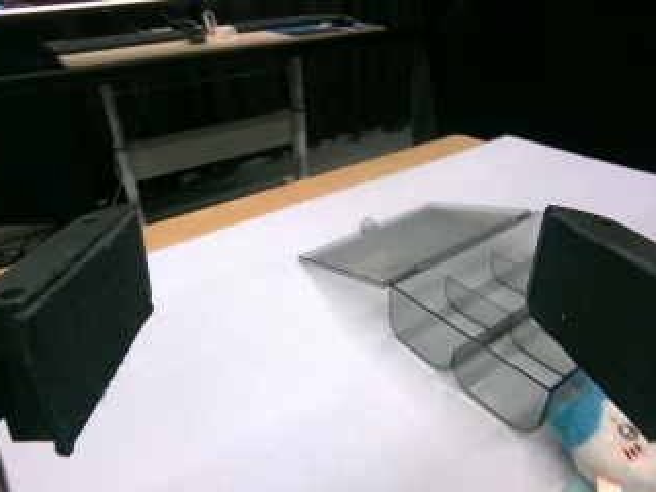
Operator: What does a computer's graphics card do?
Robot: It produces the images that are shown on the screen.
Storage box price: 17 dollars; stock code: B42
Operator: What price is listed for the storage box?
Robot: 17 dollars
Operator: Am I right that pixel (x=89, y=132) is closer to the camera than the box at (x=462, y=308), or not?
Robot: No
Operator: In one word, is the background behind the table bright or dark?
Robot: Dark
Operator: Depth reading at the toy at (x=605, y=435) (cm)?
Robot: 23.2 centimeters
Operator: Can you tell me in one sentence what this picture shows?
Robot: A clear grey plastic box with compartments sits open on a white-covered table, next to a small blue and white plush toy, with my black gripper fingers at either side.
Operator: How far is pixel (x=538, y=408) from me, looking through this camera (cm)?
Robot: 24.8 centimeters
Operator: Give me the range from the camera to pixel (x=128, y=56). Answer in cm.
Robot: 120.8 centimeters
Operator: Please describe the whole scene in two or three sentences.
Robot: My two black gripper fingers reach over a table with a white covering and a wooden edge. On it are an open, see-through divided box and part of a blue and white plush toy. Behind the table is a dark area with another desk holding a keyboard and some cables.
